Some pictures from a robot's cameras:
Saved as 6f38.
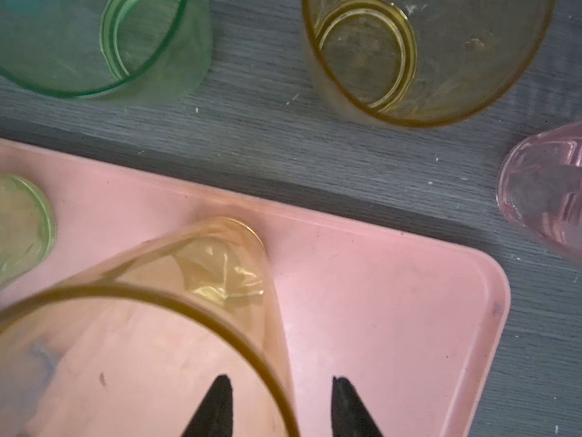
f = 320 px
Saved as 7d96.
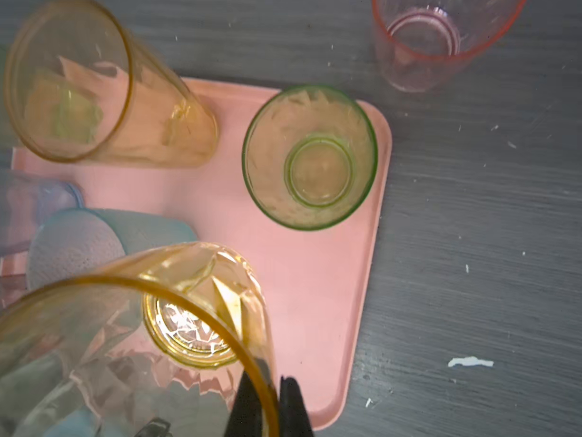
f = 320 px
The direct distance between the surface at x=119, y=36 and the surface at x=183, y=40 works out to 16.2 cm.
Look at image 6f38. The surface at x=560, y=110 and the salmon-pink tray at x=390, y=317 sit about 16.3 cm from each other.
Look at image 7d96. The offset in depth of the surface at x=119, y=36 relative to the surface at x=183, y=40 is -14.3 cm.
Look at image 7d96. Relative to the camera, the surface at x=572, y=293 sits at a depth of 25.4 cm.
